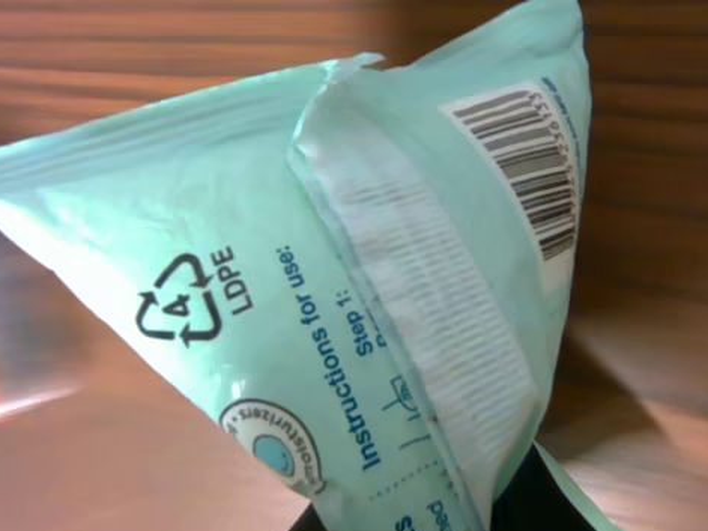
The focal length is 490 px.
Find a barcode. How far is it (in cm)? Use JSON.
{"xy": [510, 119], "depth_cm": 7.7}
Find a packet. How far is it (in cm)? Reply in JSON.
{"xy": [307, 223], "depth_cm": 6.7}
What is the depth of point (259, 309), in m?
0.07
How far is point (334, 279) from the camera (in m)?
0.07
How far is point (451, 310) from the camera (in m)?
0.07
